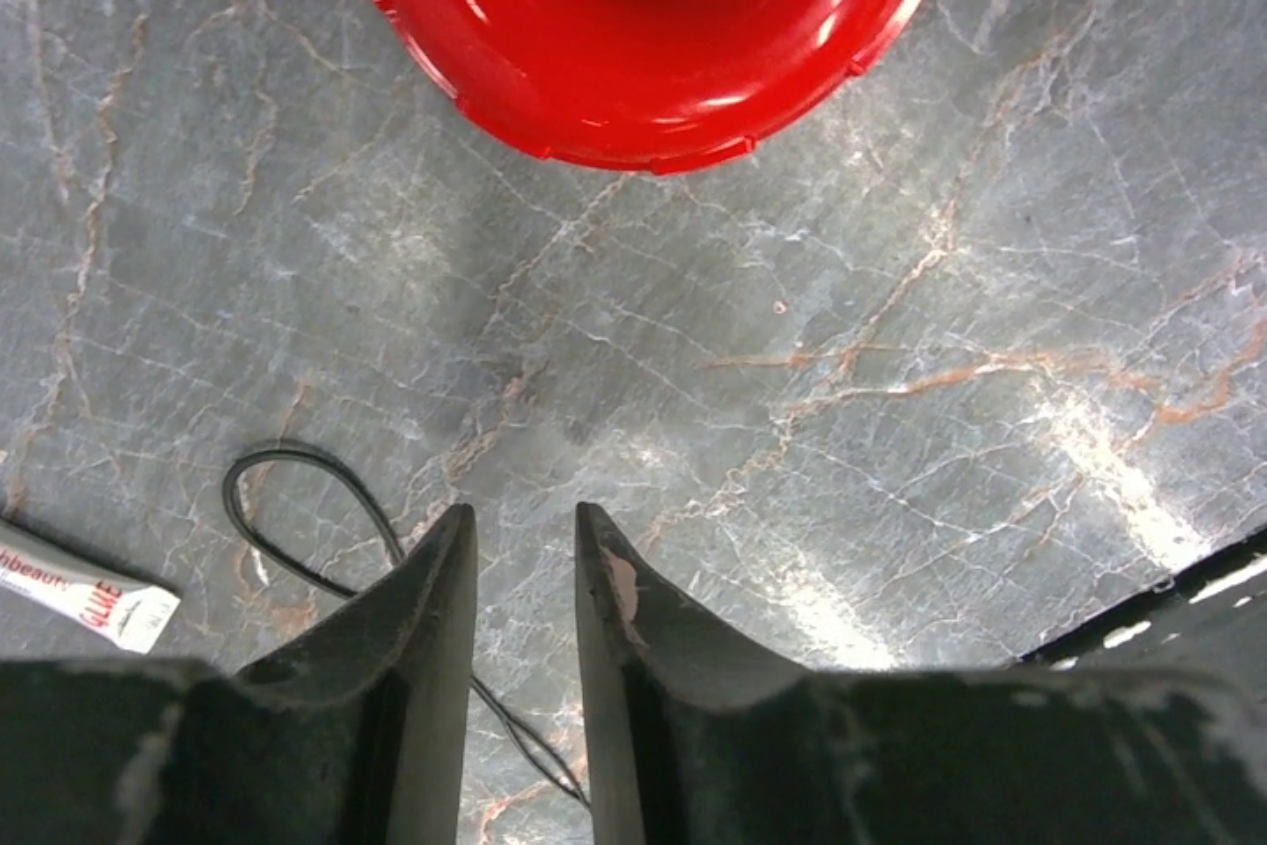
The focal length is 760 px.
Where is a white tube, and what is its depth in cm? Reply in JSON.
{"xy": [118, 606], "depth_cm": 18.3}
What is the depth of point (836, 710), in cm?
3.3
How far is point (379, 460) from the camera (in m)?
0.170
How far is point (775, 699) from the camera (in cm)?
4.0
